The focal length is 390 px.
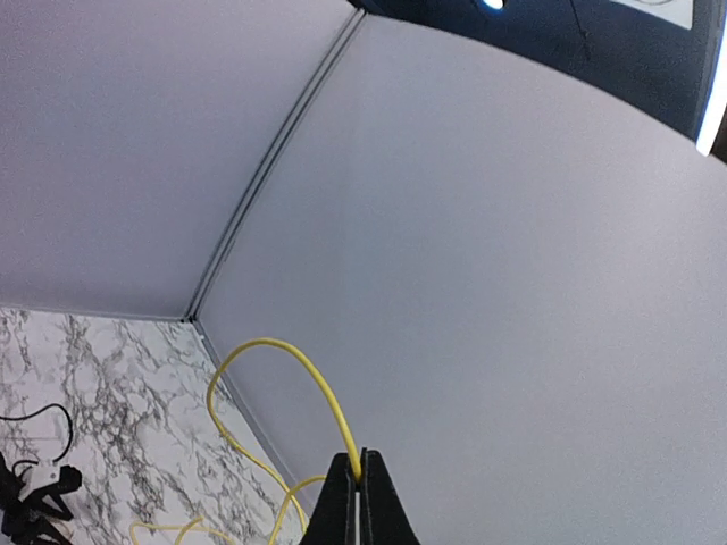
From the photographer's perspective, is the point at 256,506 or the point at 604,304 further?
the point at 256,506

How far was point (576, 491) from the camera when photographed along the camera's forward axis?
1.458ft

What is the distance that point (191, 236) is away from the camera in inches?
37.68

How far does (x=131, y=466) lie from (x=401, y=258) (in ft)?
2.035

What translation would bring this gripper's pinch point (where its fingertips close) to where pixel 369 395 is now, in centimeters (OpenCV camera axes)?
(2.7, 17.7, 59.4)

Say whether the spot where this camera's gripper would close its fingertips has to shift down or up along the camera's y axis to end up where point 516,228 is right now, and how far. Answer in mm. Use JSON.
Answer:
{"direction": "up", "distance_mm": 115}

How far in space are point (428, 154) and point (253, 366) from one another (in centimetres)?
60.8

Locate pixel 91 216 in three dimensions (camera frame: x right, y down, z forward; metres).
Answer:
(-0.592, -0.120, 0.743)

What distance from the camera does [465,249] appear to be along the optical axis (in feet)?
2.035

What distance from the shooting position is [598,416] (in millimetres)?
452

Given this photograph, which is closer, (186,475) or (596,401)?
(596,401)

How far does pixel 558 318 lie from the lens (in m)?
0.513

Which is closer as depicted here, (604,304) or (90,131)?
(604,304)

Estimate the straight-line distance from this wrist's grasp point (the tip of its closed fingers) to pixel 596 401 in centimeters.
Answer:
51.5

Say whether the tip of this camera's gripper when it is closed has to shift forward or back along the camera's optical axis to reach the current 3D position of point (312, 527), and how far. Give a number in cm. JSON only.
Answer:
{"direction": "back", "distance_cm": 3.2}

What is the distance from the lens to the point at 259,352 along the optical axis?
0.881 metres

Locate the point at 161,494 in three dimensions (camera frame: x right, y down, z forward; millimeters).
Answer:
(-335, 392, 550)

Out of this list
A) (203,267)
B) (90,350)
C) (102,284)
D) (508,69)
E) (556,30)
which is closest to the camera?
(508,69)

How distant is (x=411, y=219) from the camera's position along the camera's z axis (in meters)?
0.692

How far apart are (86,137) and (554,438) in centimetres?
100.0

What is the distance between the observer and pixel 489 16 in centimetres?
308.2

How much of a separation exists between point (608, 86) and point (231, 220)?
3151mm

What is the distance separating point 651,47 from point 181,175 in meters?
3.241

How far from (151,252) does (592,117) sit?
98.9 cm

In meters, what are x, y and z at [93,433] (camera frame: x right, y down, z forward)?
(-0.473, 0.297, 0.561)

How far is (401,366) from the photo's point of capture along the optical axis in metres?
0.658

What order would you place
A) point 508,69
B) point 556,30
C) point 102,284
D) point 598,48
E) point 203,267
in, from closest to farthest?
point 508,69 < point 102,284 < point 203,267 < point 598,48 < point 556,30
